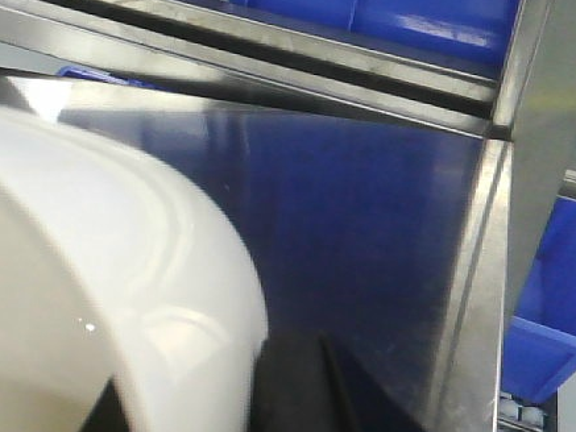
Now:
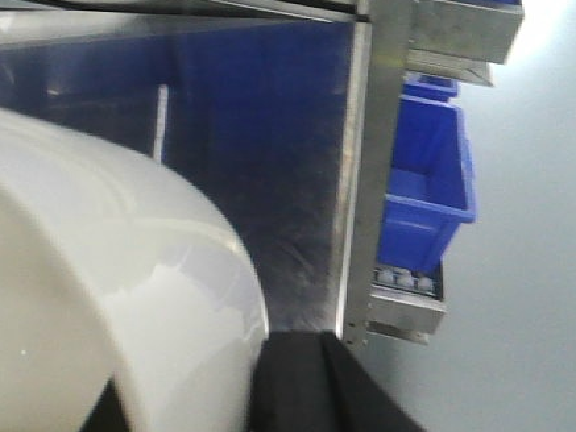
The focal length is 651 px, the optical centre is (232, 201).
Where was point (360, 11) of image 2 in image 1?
[497, 119]
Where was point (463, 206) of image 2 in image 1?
out of view
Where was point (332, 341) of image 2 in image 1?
on the gripper
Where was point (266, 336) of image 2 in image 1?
on the gripper
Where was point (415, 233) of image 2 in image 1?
[528, 359]
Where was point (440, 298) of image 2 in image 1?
out of view
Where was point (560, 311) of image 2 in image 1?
out of view
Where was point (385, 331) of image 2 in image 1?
out of view
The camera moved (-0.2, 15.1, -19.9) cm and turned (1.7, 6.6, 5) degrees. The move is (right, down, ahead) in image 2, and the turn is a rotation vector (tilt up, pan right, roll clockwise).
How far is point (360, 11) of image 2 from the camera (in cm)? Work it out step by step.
Match in image 1: (497, 119)
Lens distortion: small
With the camera's turn undone = (497, 119) rotated by (-1.7, -6.6, -5) degrees = (406, 123)
Disparity in y = 123 - 11 = 112 px
Pixels from centre = 123 - 201 = -78 px
Depth = (focal length · move down - pixels from centre · move ahead) / disparity = (651 · 15.1 - (-78) · (-19.9)) / 112 = (9830.1 - 1552.2) / 112 = 8277.9 / 112 = 73.9 cm
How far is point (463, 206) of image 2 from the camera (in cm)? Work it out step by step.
Match in image 1: out of view, so can't triangulate
Depth ≈ 109.8 cm
